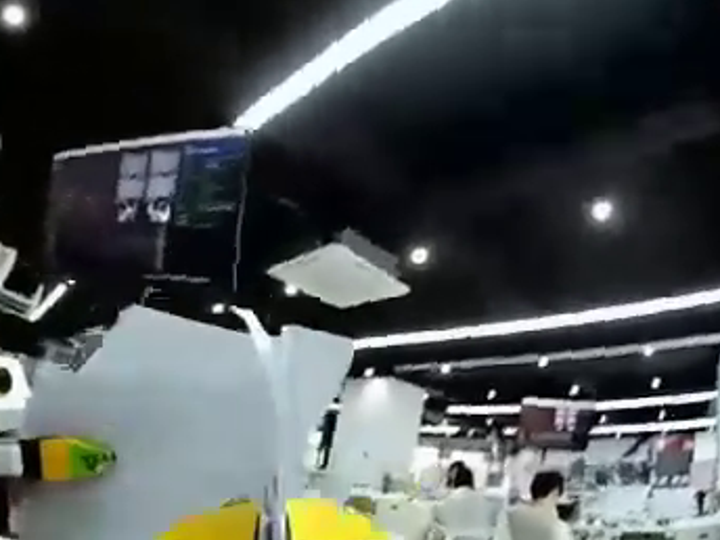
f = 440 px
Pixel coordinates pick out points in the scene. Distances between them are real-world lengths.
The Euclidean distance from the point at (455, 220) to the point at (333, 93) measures 1.48 metres.
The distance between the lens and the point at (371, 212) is 3.60 metres.
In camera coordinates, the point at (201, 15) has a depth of 2.05 metres.
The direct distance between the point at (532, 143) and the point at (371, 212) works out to 1.45 metres.
